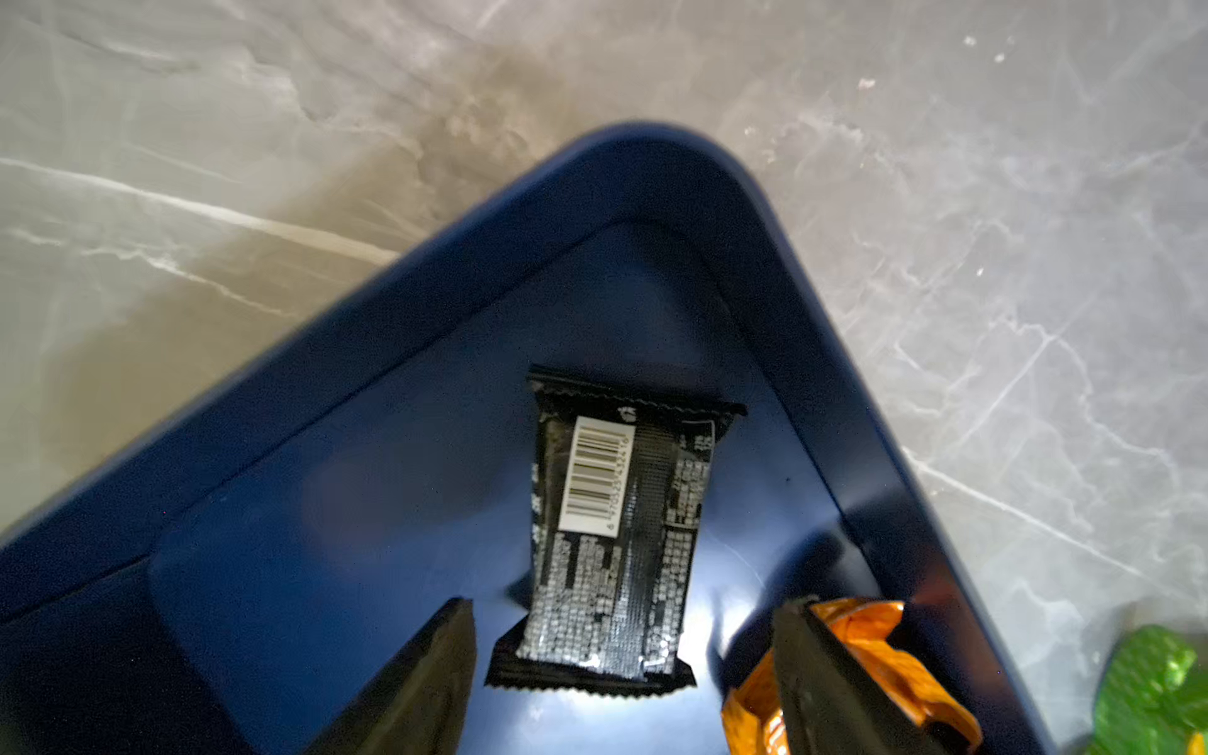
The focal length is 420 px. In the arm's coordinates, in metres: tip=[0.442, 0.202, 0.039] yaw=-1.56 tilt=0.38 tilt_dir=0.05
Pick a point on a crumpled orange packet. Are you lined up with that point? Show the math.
Crumpled orange packet: pixel (876, 647)
Where the gripper would land: (614, 586)
Offset right in the image ≈ 0.070 m
Offset up in the image ≈ -0.018 m
Image right, in the arm's axes = (cos(yaw), sin(yaw)) = (cos(-1.56), sin(-1.56)) = (0.011, -1.000)
Image up, in the arm's axes = (-sin(yaw), cos(yaw)) = (1.000, 0.011)
Move = offset right × image right + offset up × image up = 0.070 × (0.011, -1.000) + (-0.018) × (1.000, 0.011) = (-0.017, -0.070) m
Goal = tip + move = (0.442, 0.202) + (-0.017, -0.070) = (0.425, 0.132) m
Distance to move = √((-0.017)² + (-0.070)²) = 0.072 m
Lined up (within 0.02 m)? 0.072 ≥ 0.02, so no
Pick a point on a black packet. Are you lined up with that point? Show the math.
Black packet: pixel (614, 516)
Where the gripper would land: (614, 586)
Offset right in the image ≈ 0.000 m
Offset up in the image ≈ 0.017 m
Image right, in the arm's axes = (cos(yaw), sin(yaw)) = (cos(-1.56), sin(-1.56)) = (0.011, -1.000)
Image up, in the arm's axes = (-sin(yaw), cos(yaw)) = (1.000, 0.011)
Move = offset right × image right + offset up × image up = 0.000 × (0.011, -1.000) + 0.017 × (1.000, 0.011) = (0.017, 0.000) m
Goal = tip + move = (0.442, 0.202) + (0.017, 0.000) = (0.459, 0.202) m
Distance to move = √(0.017² + 0.000²) = 0.017 m
Lined up (within 0.02 m)? 0.017 < 0.02, so yes
